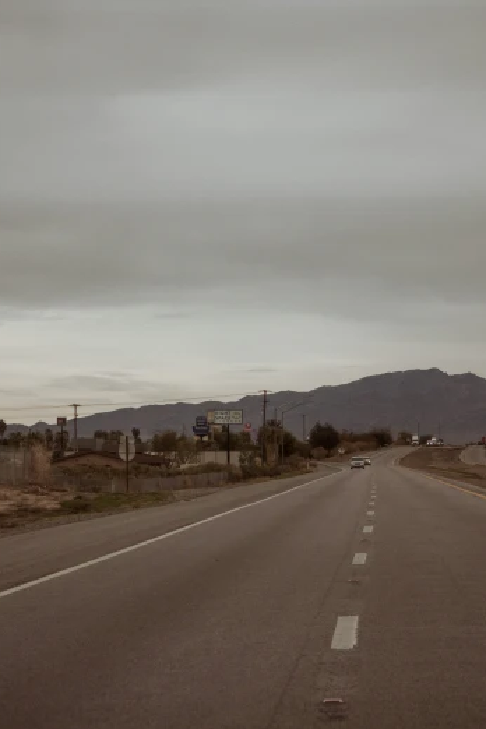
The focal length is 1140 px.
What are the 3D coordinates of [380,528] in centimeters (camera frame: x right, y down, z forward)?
(289, 345, 2377)

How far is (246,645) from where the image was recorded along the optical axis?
31.6 ft

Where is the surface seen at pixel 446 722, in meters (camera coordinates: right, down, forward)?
(1.23, 2.17, 6.80)

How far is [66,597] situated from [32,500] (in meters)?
35.6

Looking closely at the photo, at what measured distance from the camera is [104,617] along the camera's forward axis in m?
11.4

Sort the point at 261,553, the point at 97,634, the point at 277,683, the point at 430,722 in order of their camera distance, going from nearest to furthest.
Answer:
the point at 430,722, the point at 277,683, the point at 97,634, the point at 261,553

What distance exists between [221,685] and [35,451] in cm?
5455

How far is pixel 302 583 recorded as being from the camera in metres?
14.1

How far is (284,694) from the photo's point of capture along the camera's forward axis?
7.66m

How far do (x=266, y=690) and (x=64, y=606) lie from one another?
5027 millimetres

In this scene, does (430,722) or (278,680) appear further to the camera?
(278,680)

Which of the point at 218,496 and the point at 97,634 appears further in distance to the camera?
the point at 218,496

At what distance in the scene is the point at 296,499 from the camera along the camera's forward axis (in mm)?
40322

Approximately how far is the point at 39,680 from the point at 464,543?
40.2 ft

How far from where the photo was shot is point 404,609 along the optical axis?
11620 mm

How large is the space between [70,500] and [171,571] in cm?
3276

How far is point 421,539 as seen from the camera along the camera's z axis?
20444 millimetres

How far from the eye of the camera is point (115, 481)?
63.2 metres

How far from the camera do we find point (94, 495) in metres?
54.3

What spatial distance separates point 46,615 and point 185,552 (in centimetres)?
727

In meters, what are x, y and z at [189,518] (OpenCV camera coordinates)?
(-1.38, 3.96, 29.10)

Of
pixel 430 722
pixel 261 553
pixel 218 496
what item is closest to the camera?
pixel 430 722

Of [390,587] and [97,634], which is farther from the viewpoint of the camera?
[390,587]
